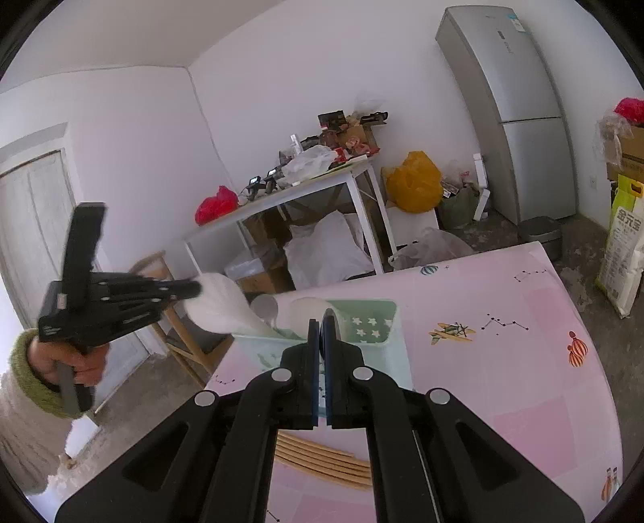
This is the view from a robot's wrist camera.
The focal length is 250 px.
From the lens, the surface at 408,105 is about 1668 millimeters away.
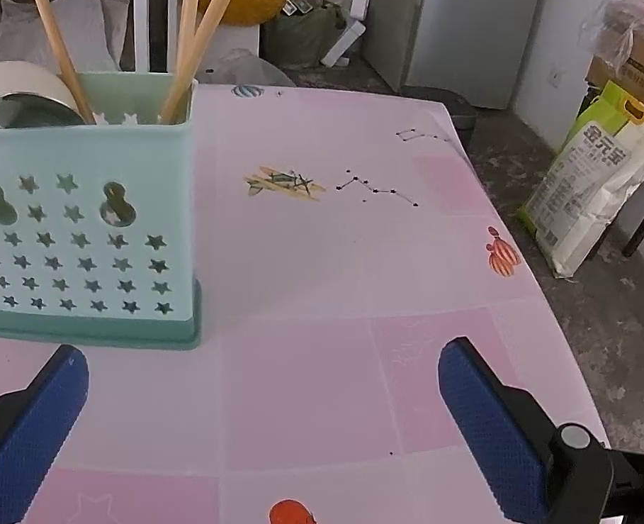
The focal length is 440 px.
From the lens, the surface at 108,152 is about 153 millimeters away.
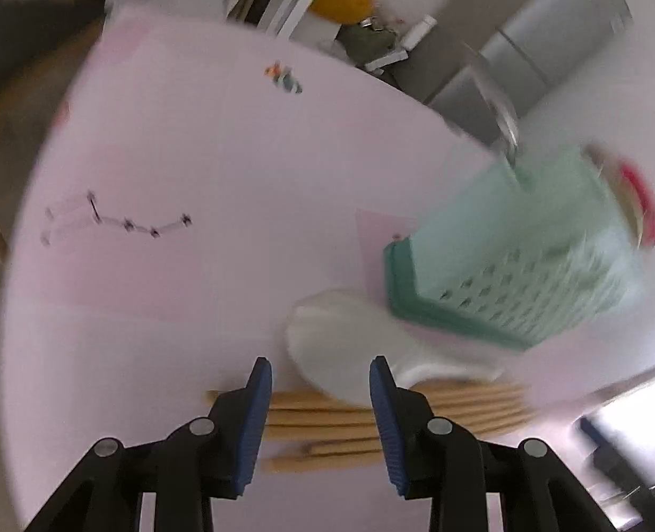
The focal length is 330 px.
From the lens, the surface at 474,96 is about 1550 millimeters away.
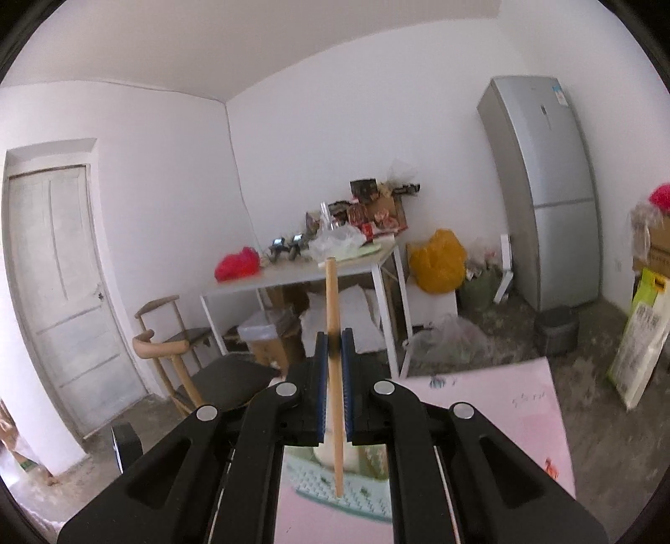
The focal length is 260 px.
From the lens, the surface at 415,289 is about 1769 millimeters away.
